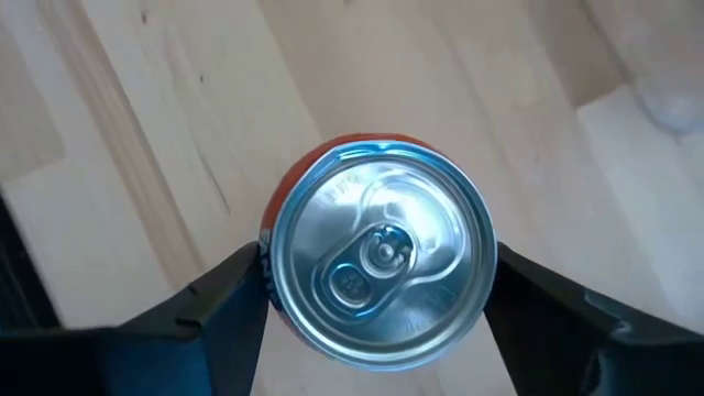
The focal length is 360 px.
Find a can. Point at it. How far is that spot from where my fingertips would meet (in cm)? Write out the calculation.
Where the fingertips would meet: pixel (388, 261), depth ≈ 10.9 cm
Can: pixel (377, 240), depth ≈ 9.1 cm
Ahead = object depth - fingertip depth = 9.1 - 10.9 = -1.8 cm
Right of the fingertips ≈ -0.4 cm
Down from the fingertips ≈ -0.8 cm
Straight-line distance = √(ahead² + right² + down²) = √((-1.8)² + (-0.4)² + (-0.8)²) = 2.0 cm
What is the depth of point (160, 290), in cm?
23.1
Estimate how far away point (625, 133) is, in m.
0.219
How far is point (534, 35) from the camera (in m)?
0.217
